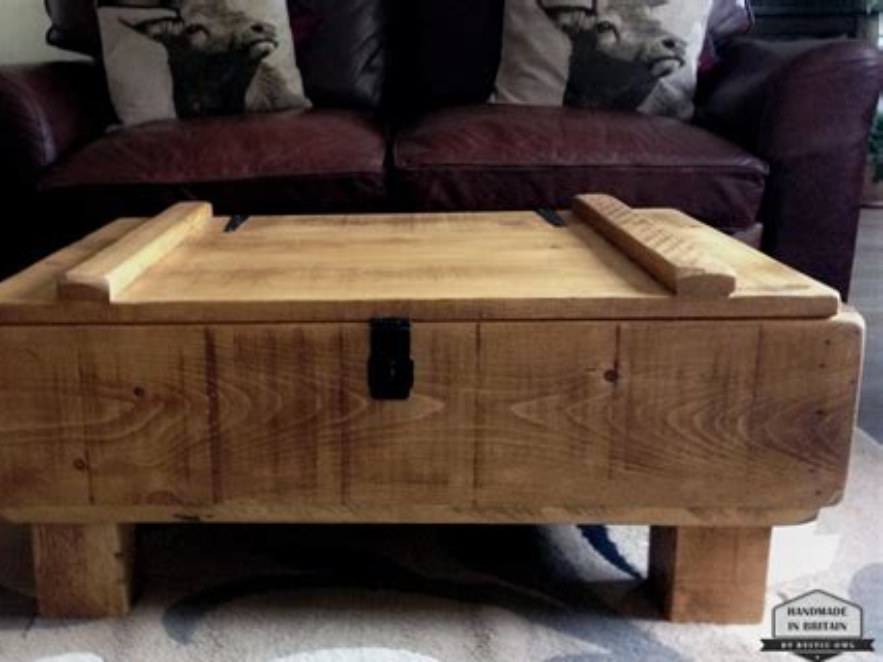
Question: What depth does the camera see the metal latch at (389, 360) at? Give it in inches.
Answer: 61.1 inches

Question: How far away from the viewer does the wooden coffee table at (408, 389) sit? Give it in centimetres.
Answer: 156.9 centimetres

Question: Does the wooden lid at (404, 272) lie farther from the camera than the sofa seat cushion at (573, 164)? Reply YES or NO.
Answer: NO

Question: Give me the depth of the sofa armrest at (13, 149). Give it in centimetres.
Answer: 234.7 centimetres

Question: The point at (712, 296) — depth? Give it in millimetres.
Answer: 1540 millimetres

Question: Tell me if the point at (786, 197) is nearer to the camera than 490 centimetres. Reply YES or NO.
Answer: YES

